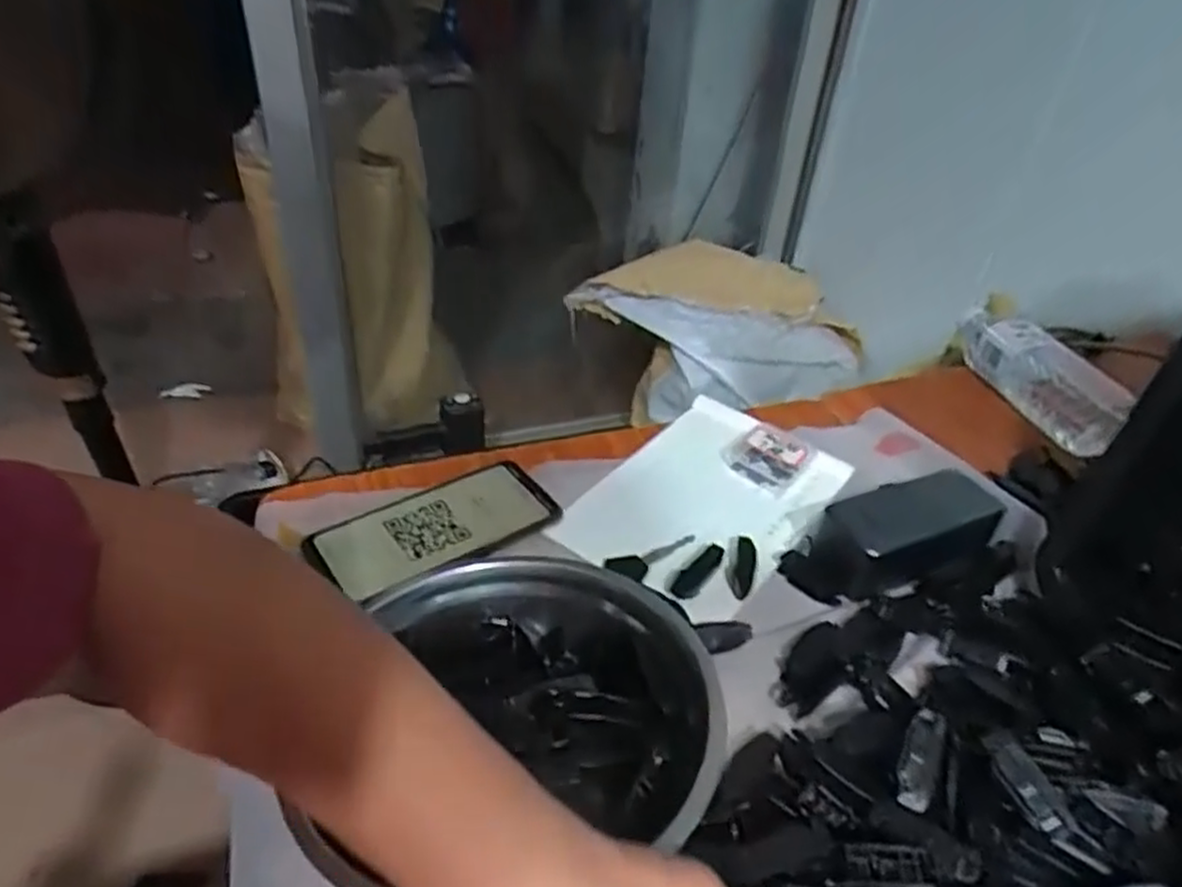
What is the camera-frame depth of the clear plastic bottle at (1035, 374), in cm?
71.6
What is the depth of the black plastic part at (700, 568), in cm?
50.8
